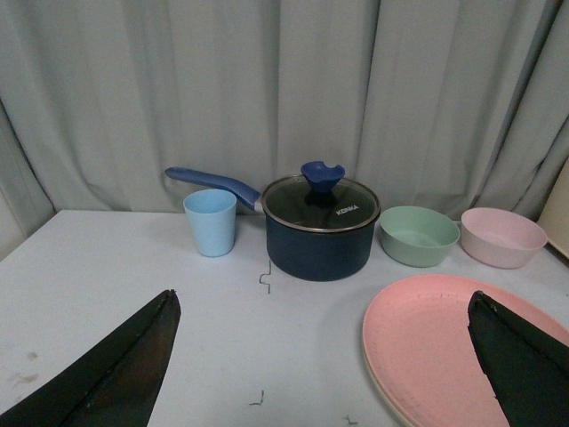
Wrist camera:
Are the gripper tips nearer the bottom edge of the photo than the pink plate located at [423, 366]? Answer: no
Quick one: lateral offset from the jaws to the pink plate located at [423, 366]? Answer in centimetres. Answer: right: 14 cm
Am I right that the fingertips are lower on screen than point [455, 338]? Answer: no
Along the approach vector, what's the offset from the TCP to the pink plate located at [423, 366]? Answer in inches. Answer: 6 in
